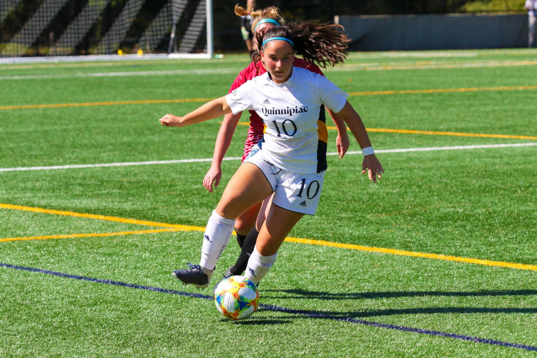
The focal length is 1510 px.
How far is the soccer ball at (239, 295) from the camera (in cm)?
876.6
